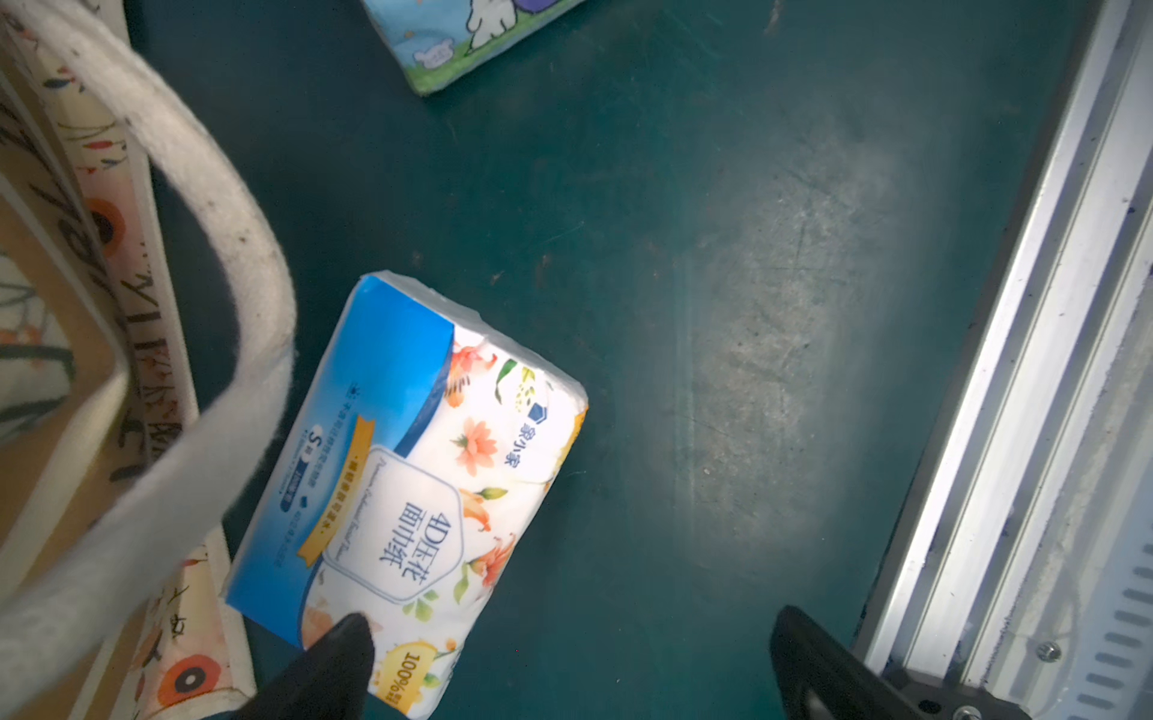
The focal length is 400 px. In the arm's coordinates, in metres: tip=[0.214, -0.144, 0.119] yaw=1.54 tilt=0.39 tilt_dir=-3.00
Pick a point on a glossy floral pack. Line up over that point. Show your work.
Glossy floral pack: at (438, 426)
Going straight down, the gripper lands at: (586, 464)
Gap right in the image ≈ -0.044 m
Gap up in the image ≈ 0.033 m
Image right, in the arm's axes = (cos(yaw), sin(yaw)) = (cos(1.54), sin(1.54)) = (0.031, 1.000)
Image up, in the arm's axes = (-sin(yaw), cos(yaw)) = (-1.000, 0.031)
Move = gap right × image right + gap up × image up = -0.044 × (0.031, 1.000) + 0.033 × (-1.000, 0.031) = (-0.034, -0.043) m
New position = tip + move = (0.214, -0.144) + (-0.034, -0.043) = (0.180, -0.187) m
Length of the move = √((-0.034)² + (-0.043)²) = 0.055 m
Lined up before the move (within 0.02 m)? 0.055 ≥ 0.02, so no
